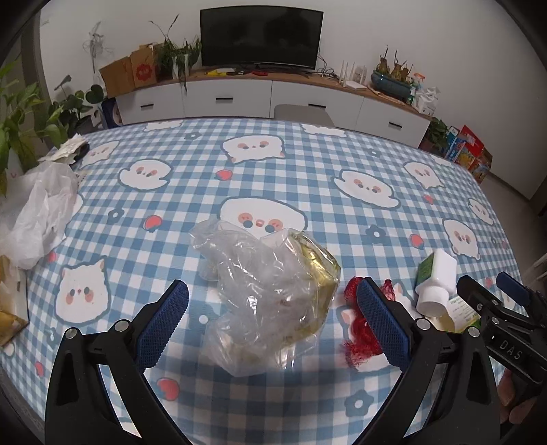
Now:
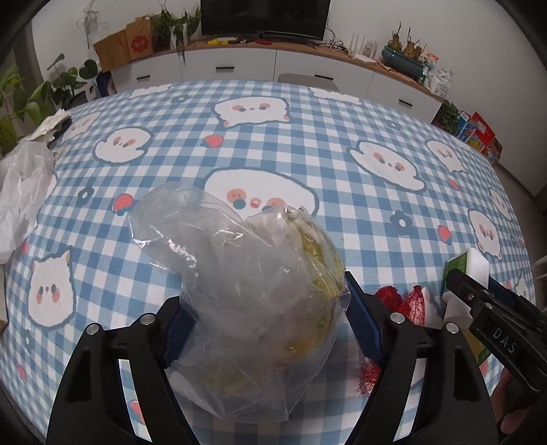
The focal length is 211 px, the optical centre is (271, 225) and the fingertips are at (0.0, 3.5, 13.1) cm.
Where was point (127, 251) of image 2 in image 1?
[159, 259]
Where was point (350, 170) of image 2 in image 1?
[333, 195]
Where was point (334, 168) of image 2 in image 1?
[320, 194]
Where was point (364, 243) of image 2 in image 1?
[344, 250]
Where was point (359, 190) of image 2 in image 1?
[340, 211]
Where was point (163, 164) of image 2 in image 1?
[184, 193]
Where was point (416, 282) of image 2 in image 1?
[388, 278]
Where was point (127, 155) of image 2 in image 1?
[151, 184]
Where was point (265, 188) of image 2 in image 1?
[267, 212]
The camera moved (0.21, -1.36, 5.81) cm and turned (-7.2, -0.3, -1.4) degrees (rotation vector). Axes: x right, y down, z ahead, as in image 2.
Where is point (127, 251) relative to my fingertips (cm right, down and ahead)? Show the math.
Same point in image 1: (159, 259)
Lens distortion: too large to triangulate
Estimated depth ≈ 14.4 cm
Right of the camera ≈ -12.0 cm
Down from the camera ≈ 2.2 cm
Offset = (right, down, depth) - fingertips = (-12.0, 2.2, 14.4) - (0.0, 3.5, 13.1) = (-12.0, -1.3, 1.3) cm
Between the fingers? no
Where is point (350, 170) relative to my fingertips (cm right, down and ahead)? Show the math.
Same point in image 1: (333, 195)
Lens distortion: too large to triangulate
Estimated depth ≈ 20.7 cm
Right of the camera ≈ 8.4 cm
Down from the camera ≈ -5.8 cm
Offset = (right, down, depth) - fingertips = (8.4, -5.8, 20.7) - (0.0, 3.5, 13.1) = (8.4, -9.3, 7.6) cm
Between the fingers? no
